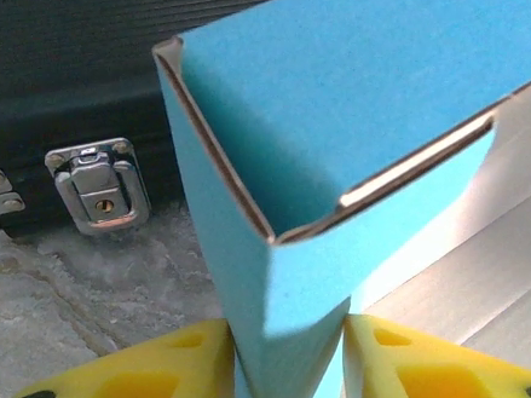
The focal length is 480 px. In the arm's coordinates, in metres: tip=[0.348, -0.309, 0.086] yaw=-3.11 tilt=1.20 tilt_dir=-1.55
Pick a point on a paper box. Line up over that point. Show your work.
Paper box: at (371, 55)
Going straight down, the gripper lands at: (287, 342)
Offset right in the image ≈ 0.008 m
Offset up in the image ≈ 0.015 m
Image right, in the arm's axes = (cos(yaw), sin(yaw)) = (cos(-3.11), sin(-3.11)) = (-1.000, -0.032)
Image up, in the arm's axes = (-sin(yaw), cos(yaw)) = (0.032, -1.000)
Move = offset right × image right + offset up × image up = 0.008 × (-1.000, -0.032) + 0.015 × (0.032, -1.000) = (-0.008, -0.015) m
Goal = tip + move = (0.348, -0.309) + (-0.008, -0.015) = (0.340, -0.324) m
Length of the move = √((-0.008)² + (-0.015)²) = 0.017 m
Lined up to begin with (within 0.02 m)? 0.017 < 0.02, so yes
